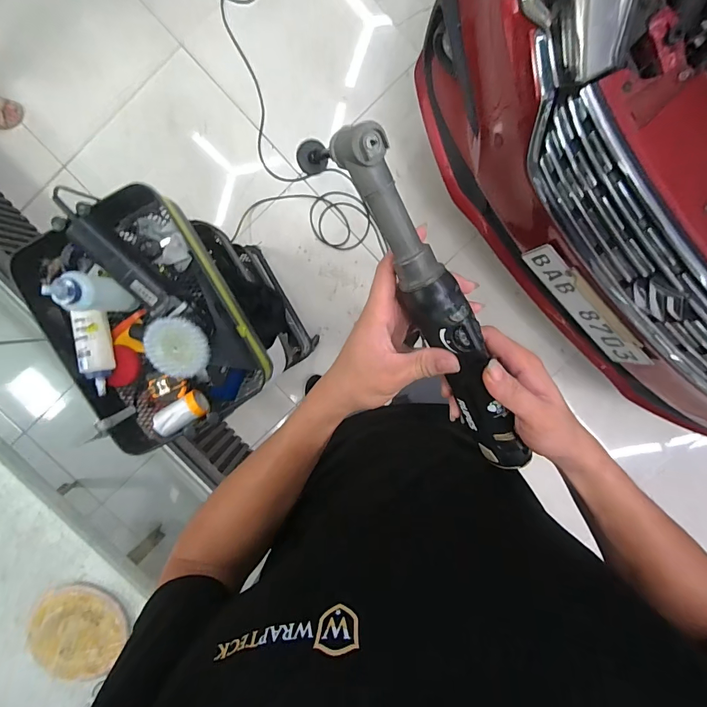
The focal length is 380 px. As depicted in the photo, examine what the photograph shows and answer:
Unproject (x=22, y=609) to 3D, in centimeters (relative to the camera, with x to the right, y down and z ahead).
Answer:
(-69.1, 53.5, 79.7)

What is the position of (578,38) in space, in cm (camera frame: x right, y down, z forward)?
(35.5, -49.8, 60.3)

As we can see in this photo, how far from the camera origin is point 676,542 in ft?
1.092

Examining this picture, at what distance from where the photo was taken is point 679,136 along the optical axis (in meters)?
0.624

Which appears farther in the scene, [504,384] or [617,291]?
[617,291]

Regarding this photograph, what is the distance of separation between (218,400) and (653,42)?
0.962 m

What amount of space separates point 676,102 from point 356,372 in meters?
0.731

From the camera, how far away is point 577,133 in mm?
665

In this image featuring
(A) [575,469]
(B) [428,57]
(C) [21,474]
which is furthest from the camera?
(B) [428,57]

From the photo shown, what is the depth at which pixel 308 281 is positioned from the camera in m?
1.474

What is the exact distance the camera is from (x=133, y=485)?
60.35 inches

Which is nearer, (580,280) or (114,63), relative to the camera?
(580,280)

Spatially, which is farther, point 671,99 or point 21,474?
point 21,474

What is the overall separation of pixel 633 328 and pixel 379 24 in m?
1.333

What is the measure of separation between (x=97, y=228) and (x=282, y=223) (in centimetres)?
84.1

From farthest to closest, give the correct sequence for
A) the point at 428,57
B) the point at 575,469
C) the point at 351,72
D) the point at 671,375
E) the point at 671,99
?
the point at 351,72, the point at 428,57, the point at 671,375, the point at 671,99, the point at 575,469

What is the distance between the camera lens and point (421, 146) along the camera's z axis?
1.423 meters

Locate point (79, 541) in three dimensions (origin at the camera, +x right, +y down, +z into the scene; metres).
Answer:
(-0.563, 0.386, 0.787)

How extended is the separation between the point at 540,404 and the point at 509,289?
4.055 feet

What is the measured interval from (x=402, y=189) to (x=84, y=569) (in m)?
1.496

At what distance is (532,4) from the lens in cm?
65.3

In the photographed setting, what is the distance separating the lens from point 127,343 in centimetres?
77.0

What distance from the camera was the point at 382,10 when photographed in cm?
137.4
